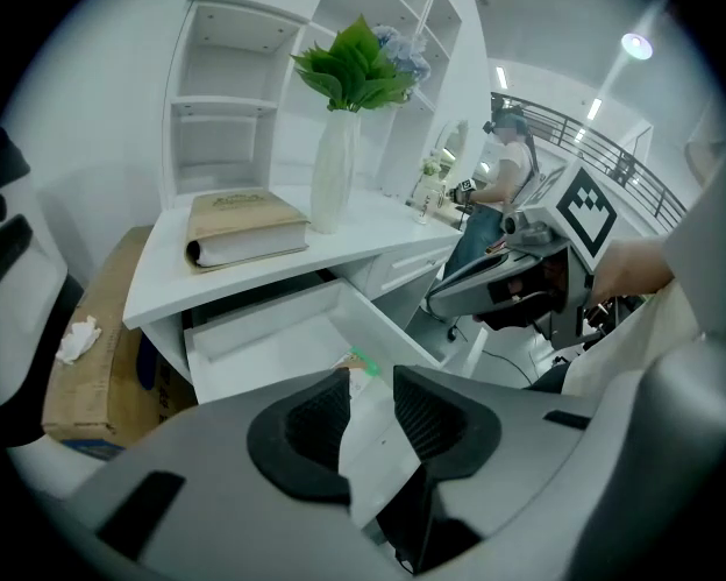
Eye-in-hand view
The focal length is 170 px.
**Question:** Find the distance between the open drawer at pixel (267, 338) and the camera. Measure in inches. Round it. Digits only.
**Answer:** 13

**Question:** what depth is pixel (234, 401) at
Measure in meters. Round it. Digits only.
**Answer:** 0.05

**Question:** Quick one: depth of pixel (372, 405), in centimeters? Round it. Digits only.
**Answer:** 29

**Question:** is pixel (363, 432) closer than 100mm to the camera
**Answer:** No

